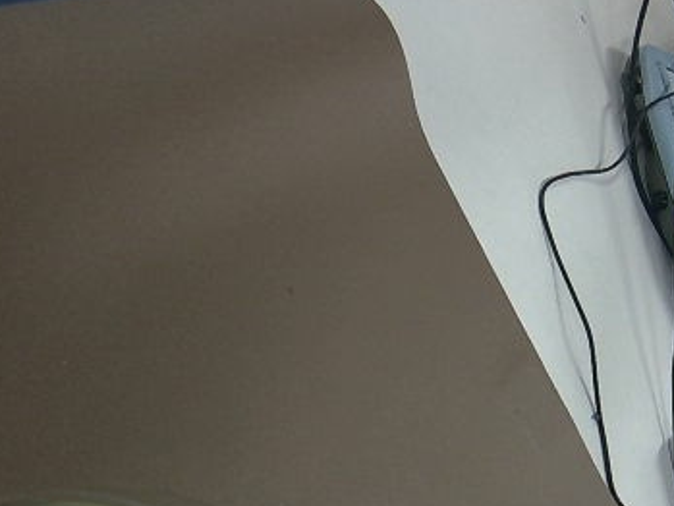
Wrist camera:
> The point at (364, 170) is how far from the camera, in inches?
Its depth is about 15 inches.
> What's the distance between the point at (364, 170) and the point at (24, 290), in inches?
About 6 inches, straight-line.
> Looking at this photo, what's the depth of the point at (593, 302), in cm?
Maybe 65 centimetres.
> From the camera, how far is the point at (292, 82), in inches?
15 inches.
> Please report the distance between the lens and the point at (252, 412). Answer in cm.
It's 31 centimetres away.
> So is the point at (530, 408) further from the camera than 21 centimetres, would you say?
Yes
